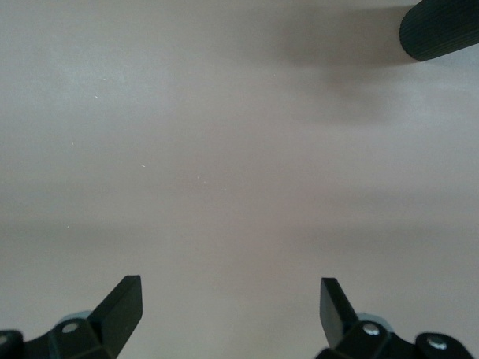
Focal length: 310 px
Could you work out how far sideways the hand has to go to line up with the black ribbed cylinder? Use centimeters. right: 26.6
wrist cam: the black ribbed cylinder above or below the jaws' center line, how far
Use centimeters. up: 22.9
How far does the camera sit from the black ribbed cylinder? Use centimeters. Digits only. 37.1
